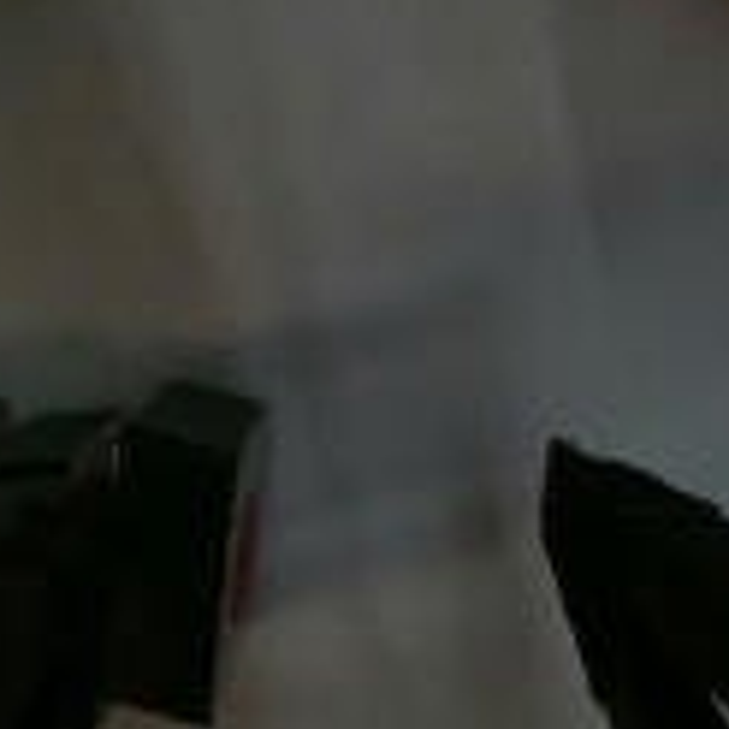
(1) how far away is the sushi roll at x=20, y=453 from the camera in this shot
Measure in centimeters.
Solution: 16.4 centimeters.
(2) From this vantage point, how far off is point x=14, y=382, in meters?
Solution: 0.190 meters.
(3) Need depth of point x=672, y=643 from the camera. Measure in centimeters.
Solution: 11.0 centimeters.
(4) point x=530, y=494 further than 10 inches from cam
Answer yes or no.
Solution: No.
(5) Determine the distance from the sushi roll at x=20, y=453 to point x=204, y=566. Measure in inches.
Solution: 1.5 inches.
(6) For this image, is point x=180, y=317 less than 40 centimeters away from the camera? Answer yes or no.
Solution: Yes.
